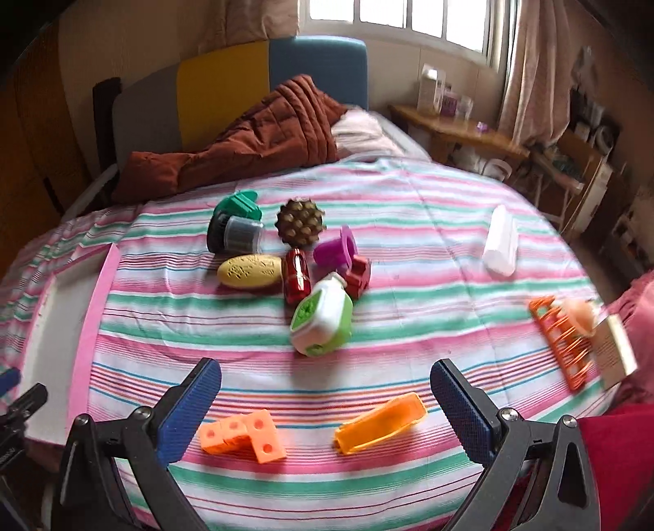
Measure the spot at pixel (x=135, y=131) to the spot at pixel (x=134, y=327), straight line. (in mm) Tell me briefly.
Estimated: 1029 mm.

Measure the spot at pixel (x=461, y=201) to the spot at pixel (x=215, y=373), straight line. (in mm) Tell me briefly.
Estimated: 473 mm.

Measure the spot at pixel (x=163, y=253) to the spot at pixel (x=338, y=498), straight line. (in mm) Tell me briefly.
Estimated: 358 mm.

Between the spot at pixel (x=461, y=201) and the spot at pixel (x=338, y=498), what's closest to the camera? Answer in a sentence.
The spot at pixel (x=338, y=498) is nearer the lens.

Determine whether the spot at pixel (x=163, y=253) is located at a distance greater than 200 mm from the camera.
Yes.

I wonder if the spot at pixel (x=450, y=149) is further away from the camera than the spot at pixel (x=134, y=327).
Yes.

